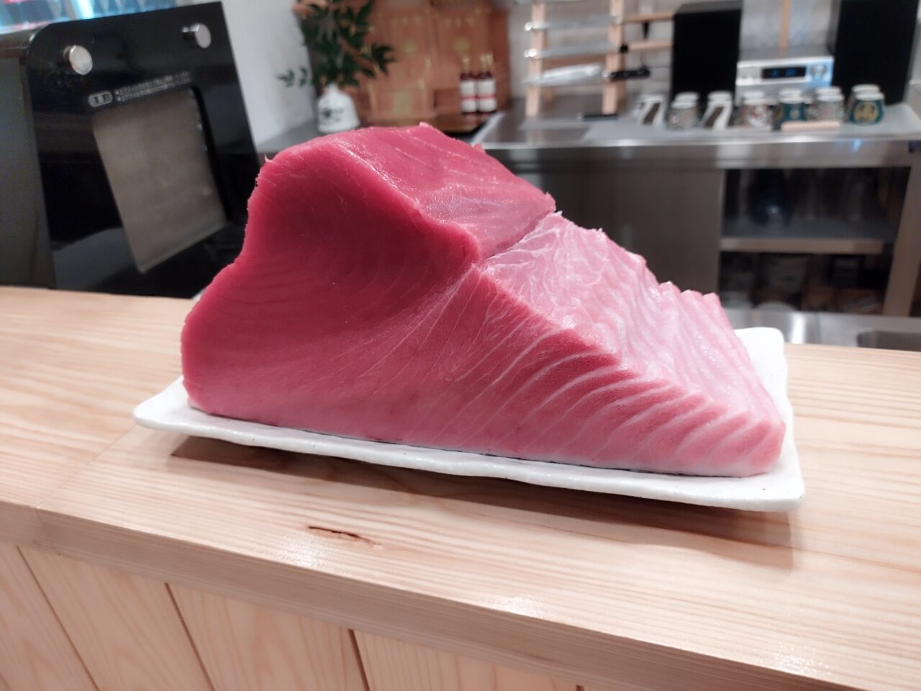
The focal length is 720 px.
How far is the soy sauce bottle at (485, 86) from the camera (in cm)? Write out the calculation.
Edges: (483, 53), (488, 113)
Real size ≈ 18.1 cm
Size in the image = √((488 − 483)² + (113 − 53)²) = 60 px
Distance from the camera = focal length × real size / size in the image = 720 × 18.1 / 60 = 217.2 cm
